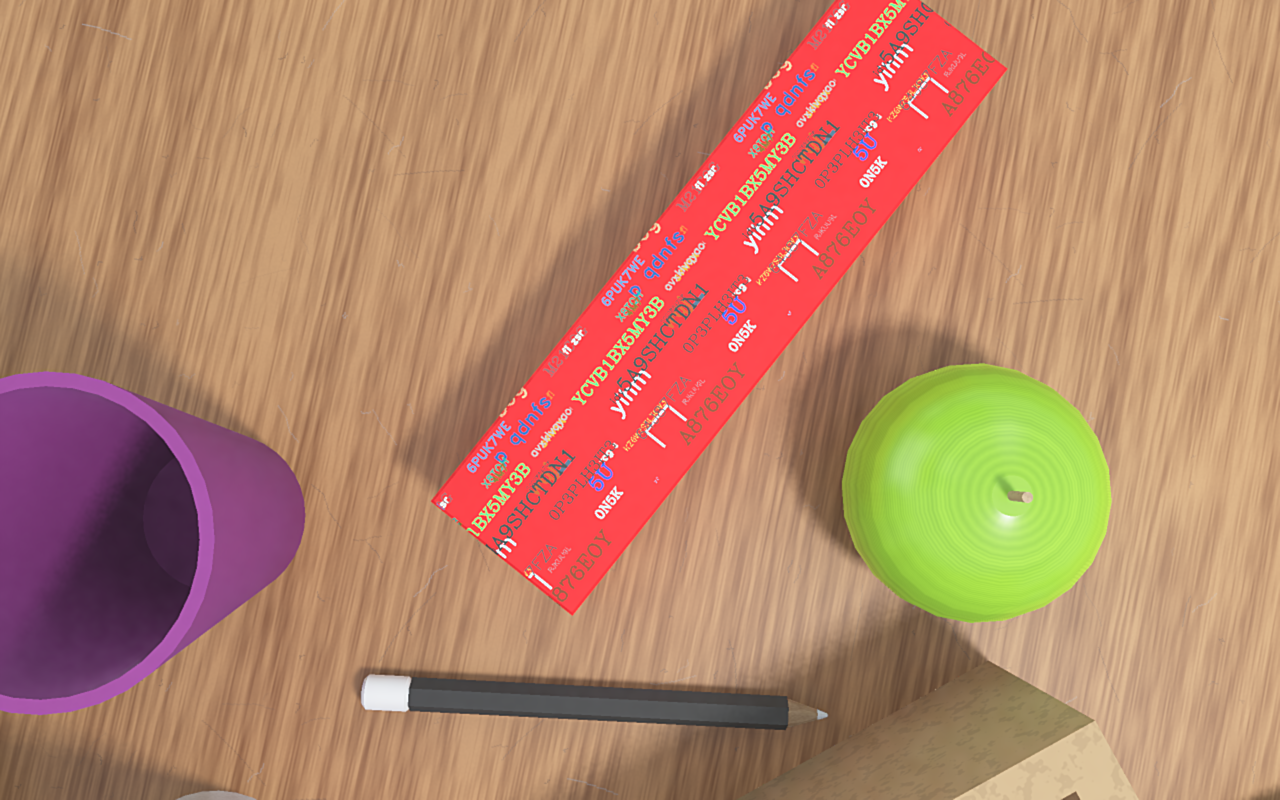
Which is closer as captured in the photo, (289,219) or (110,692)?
(110,692)

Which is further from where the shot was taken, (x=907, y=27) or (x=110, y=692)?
(x=907, y=27)

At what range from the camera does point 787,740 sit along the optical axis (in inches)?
12.78

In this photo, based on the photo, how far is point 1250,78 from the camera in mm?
336

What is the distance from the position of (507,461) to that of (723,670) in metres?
0.09

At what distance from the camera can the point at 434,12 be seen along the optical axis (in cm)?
33.5

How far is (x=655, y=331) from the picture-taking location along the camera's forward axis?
29.6cm

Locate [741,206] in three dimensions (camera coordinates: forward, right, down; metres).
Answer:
(0.298, 0.027, -0.052)

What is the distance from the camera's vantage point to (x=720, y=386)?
295 millimetres

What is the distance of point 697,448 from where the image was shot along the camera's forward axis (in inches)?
11.58

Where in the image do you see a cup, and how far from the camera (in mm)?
(124, 535), 312 mm

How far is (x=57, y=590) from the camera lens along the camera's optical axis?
0.27 meters

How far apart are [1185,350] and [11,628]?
1.051 ft

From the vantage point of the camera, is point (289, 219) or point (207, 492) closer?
point (207, 492)

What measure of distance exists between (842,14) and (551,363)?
122mm

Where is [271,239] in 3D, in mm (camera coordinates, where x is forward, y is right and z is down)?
(331, -109, -48)

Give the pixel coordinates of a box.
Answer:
(716,291)

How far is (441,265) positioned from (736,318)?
0.09 meters

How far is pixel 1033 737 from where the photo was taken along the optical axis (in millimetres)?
260
